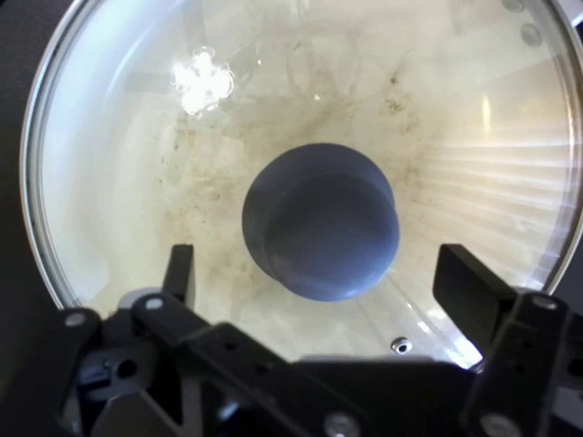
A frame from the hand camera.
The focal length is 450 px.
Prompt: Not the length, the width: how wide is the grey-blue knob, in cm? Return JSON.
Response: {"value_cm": 6.2}

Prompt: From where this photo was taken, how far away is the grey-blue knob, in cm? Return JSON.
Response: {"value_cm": 16.8}

